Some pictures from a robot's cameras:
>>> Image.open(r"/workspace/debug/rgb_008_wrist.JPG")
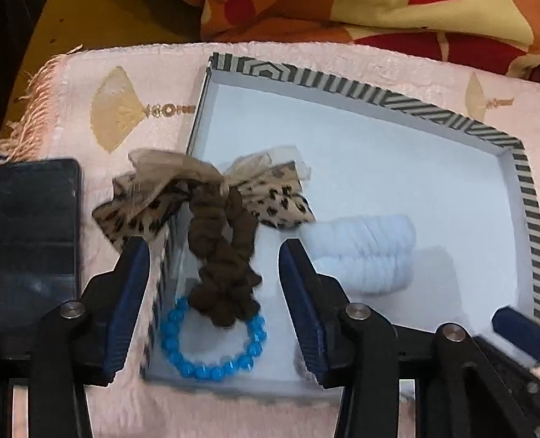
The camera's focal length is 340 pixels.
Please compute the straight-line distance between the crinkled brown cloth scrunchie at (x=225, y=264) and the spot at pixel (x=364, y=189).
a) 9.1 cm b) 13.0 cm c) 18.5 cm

b) 13.0 cm

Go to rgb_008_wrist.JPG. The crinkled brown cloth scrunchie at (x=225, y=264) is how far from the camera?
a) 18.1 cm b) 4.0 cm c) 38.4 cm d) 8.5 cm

a) 18.1 cm

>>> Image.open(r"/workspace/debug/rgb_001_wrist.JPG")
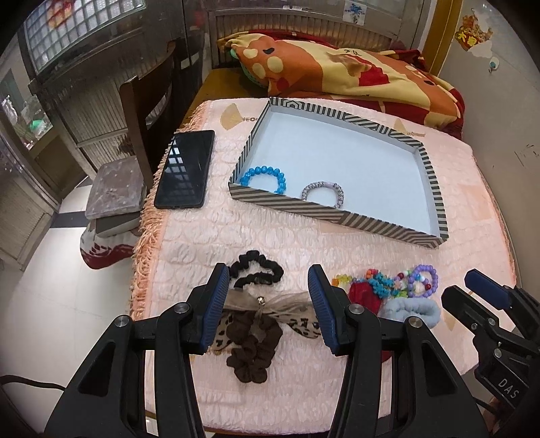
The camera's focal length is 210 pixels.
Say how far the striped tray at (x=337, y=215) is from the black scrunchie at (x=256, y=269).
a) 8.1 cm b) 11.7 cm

b) 11.7 cm

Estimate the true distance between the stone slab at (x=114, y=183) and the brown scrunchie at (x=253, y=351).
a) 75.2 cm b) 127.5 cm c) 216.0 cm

a) 75.2 cm

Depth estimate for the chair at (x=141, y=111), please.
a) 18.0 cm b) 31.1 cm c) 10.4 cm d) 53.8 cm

b) 31.1 cm

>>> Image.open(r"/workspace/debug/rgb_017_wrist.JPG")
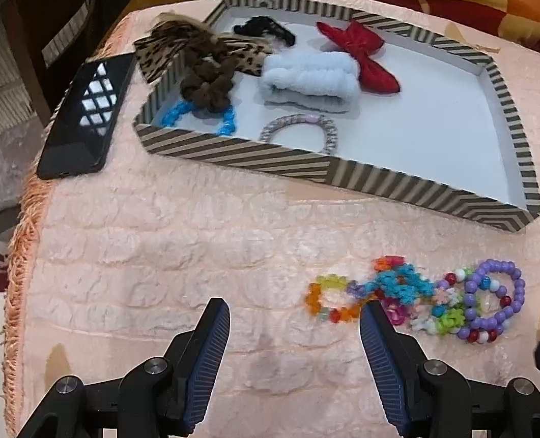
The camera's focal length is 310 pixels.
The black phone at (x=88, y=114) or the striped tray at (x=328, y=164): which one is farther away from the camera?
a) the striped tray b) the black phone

b) the black phone

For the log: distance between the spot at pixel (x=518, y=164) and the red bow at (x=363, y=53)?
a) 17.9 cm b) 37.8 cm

a) 17.9 cm

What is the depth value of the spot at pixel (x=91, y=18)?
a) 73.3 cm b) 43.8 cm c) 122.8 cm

b) 43.8 cm

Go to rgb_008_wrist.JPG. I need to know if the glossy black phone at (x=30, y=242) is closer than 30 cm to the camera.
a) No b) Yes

b) Yes

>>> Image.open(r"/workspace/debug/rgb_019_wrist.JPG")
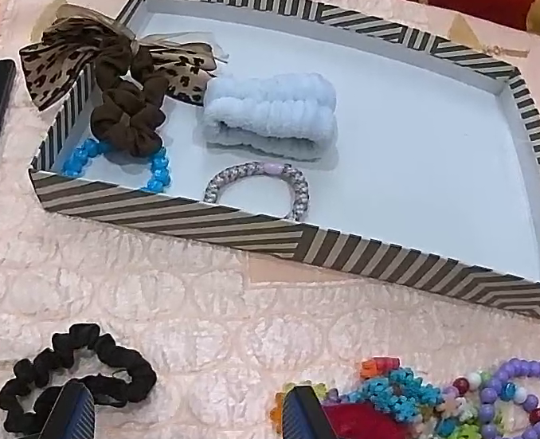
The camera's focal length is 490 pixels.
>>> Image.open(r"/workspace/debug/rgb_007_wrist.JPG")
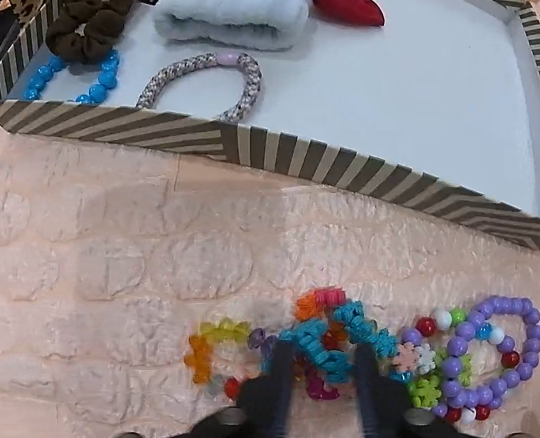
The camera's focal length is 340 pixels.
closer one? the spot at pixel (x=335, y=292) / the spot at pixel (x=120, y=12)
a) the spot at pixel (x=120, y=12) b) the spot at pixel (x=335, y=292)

b) the spot at pixel (x=335, y=292)

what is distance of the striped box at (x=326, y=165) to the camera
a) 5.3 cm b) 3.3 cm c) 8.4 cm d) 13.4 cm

d) 13.4 cm

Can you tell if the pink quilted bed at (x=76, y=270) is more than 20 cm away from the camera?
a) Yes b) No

b) No

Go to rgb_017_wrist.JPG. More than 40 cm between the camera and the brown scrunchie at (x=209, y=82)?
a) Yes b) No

b) No

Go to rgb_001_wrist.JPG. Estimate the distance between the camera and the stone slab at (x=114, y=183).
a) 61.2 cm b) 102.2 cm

a) 61.2 cm

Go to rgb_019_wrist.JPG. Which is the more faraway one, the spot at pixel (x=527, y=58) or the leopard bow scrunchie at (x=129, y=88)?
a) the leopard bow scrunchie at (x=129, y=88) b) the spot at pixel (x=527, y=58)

b) the spot at pixel (x=527, y=58)

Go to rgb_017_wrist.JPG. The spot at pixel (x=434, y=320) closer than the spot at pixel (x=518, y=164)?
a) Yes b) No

a) Yes

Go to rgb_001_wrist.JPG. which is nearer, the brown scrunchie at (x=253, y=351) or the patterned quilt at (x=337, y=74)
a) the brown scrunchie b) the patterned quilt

a) the brown scrunchie

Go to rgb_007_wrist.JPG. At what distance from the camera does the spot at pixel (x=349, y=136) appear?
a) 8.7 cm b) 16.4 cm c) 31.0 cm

b) 16.4 cm

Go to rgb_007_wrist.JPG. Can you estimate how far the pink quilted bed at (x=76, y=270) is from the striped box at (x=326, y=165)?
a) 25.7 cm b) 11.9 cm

b) 11.9 cm

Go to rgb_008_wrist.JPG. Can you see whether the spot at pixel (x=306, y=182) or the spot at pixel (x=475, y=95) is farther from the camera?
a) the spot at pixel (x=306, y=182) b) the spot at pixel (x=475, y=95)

b) the spot at pixel (x=475, y=95)

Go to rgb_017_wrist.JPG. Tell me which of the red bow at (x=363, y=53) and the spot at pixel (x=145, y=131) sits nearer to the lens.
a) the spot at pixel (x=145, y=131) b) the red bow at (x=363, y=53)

a) the spot at pixel (x=145, y=131)

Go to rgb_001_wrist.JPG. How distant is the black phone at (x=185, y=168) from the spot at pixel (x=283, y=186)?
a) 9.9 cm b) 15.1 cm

b) 15.1 cm

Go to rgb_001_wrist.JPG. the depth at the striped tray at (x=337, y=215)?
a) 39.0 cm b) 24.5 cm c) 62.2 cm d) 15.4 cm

b) 24.5 cm

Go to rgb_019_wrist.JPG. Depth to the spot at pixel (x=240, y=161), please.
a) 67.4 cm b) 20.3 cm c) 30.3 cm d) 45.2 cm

c) 30.3 cm

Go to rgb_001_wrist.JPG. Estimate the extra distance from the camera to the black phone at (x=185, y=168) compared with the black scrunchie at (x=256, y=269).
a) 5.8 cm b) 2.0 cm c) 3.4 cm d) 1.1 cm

a) 5.8 cm

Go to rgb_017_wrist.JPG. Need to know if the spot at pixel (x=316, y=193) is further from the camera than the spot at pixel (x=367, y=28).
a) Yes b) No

b) No

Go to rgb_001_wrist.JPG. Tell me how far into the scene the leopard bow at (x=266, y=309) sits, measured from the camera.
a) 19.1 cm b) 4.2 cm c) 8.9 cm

a) 19.1 cm

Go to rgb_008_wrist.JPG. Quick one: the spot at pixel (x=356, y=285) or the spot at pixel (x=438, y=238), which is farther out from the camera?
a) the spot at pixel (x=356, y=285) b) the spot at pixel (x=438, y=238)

b) the spot at pixel (x=438, y=238)

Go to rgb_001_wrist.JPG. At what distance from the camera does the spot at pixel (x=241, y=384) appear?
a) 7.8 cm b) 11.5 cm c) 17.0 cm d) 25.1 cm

c) 17.0 cm

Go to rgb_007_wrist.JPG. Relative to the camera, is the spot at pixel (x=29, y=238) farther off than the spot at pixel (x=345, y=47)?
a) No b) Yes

a) No

